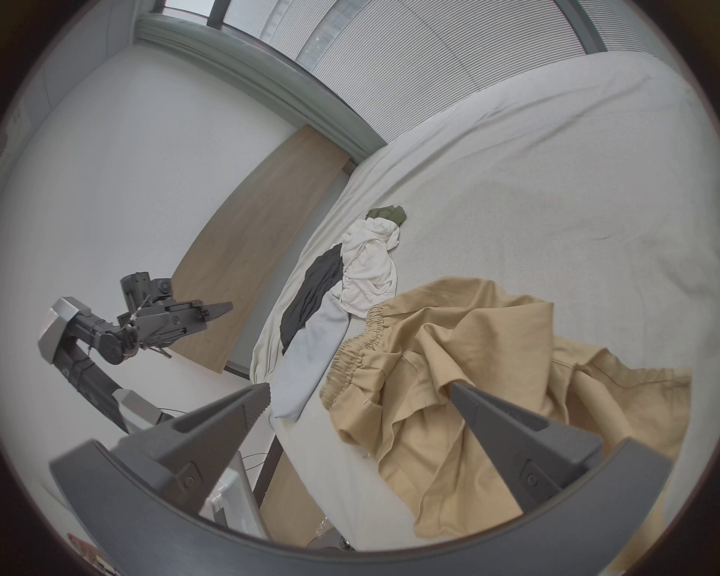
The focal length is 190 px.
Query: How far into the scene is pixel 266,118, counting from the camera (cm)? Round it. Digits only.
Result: 95
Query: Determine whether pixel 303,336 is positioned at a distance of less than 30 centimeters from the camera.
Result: No.
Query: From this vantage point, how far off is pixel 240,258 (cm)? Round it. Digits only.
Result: 81
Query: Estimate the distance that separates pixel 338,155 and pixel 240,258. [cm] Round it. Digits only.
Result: 93
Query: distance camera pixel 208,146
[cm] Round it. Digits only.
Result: 75
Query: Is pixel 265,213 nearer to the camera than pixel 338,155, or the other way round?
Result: pixel 265,213
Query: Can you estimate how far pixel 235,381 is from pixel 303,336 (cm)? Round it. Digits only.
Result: 66
